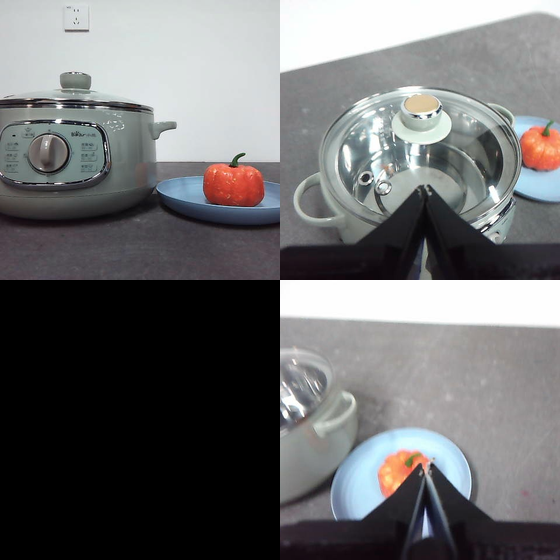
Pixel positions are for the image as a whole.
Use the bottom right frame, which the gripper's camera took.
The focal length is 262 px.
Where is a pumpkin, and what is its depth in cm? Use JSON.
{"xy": [394, 472], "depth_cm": 34.7}
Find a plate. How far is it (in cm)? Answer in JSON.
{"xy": [357, 489], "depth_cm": 39.4}
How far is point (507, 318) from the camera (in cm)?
72.1
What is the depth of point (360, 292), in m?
0.788
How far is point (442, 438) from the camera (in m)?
0.426
